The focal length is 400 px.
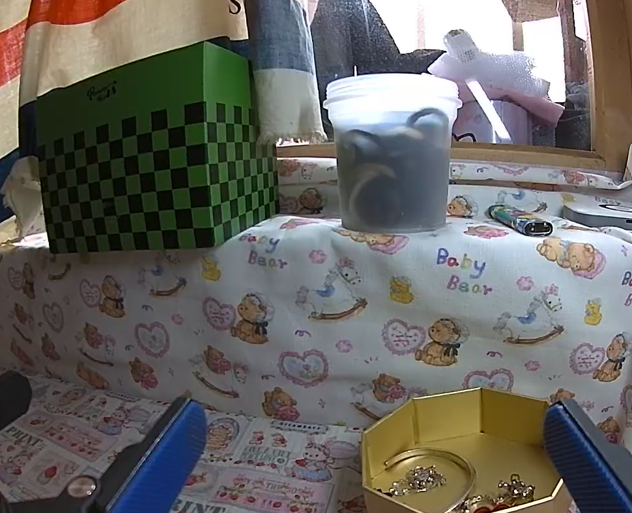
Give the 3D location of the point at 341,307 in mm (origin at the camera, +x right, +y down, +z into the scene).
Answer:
(16, 34, 261)

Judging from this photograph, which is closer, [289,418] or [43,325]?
[289,418]

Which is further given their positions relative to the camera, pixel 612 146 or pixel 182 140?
pixel 612 146

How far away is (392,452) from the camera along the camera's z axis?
0.763 feet

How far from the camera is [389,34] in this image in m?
0.684

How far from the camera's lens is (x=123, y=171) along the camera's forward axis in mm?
250

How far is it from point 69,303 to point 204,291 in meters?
0.159

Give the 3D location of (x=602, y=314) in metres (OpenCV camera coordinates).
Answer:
(0.188, 0.036, 0.212)

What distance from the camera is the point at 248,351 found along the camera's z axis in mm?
283

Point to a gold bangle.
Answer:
(444, 464)

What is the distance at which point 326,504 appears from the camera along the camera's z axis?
202mm

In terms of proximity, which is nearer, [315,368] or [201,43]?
[201,43]

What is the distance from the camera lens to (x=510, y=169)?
315 millimetres

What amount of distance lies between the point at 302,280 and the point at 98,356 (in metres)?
0.222

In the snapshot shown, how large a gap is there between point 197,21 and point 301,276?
27.4 cm

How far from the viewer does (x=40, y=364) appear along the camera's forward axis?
0.359m

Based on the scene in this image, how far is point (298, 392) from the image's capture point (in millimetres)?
283

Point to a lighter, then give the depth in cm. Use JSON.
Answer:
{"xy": [520, 221], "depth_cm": 24.5}

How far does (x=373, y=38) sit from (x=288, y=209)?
1.617 ft
